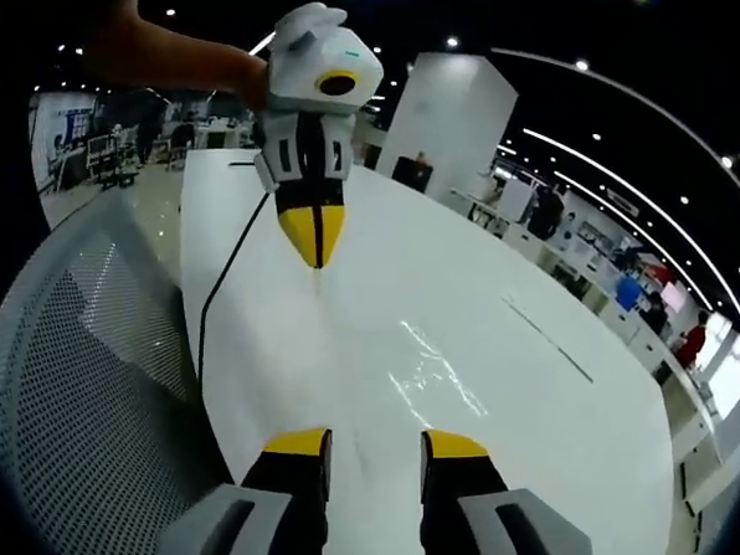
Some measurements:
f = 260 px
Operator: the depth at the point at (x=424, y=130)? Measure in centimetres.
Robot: That's 238.1 centimetres.
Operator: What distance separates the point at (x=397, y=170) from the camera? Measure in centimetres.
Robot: The depth is 250.3 centimetres.
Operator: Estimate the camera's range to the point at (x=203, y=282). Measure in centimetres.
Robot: Around 29.9 centimetres.
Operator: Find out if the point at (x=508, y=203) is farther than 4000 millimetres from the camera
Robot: nope
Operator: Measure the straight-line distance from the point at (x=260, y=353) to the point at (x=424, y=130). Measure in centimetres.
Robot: Best guess: 275.5 centimetres.
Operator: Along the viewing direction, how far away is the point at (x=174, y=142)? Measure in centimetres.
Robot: Close to 331.7 centimetres.
